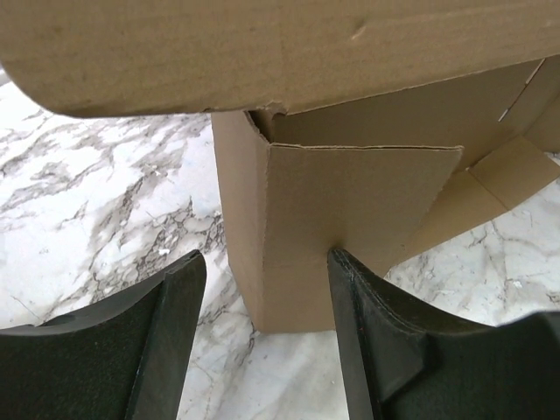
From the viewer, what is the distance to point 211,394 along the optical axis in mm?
220

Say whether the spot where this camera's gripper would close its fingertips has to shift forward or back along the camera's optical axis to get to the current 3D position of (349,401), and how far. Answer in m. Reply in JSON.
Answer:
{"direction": "back", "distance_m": 0.041}

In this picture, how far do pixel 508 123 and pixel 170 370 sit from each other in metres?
0.34

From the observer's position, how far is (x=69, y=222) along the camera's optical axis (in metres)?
0.29

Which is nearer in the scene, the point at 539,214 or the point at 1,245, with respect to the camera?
the point at 1,245

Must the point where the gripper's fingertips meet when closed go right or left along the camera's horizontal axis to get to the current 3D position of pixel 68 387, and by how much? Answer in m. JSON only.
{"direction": "left", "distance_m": 0.028}

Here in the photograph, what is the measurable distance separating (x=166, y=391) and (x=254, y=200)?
0.07 meters

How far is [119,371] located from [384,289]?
6.9cm

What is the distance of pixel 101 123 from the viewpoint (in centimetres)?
36.0

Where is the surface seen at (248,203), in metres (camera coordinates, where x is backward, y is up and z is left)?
(-0.136, 0.004, 0.014)

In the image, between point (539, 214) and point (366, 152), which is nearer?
point (366, 152)

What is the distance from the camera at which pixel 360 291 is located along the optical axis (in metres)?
0.10

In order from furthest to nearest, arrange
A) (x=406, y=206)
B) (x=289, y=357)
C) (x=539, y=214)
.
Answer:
(x=539, y=214), (x=289, y=357), (x=406, y=206)

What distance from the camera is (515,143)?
0.33 metres

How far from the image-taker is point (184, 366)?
0.12 metres

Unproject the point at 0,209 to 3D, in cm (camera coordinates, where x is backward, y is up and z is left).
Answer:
(-29.2, 0.4, 24.4)

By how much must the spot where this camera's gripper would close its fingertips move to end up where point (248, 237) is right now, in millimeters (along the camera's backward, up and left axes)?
(-8, 8, 8)

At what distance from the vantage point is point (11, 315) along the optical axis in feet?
0.79

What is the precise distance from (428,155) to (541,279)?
9.66 inches

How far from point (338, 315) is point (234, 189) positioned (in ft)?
0.23

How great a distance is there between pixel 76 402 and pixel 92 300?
220 millimetres

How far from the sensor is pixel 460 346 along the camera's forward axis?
43mm

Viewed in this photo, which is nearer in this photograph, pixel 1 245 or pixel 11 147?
pixel 1 245

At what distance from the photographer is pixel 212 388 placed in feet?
0.73

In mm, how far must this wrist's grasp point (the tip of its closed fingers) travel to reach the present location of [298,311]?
74

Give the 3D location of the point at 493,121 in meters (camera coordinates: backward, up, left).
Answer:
(-0.286, 0.079, -0.177)

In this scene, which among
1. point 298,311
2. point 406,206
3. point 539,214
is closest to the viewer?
point 406,206
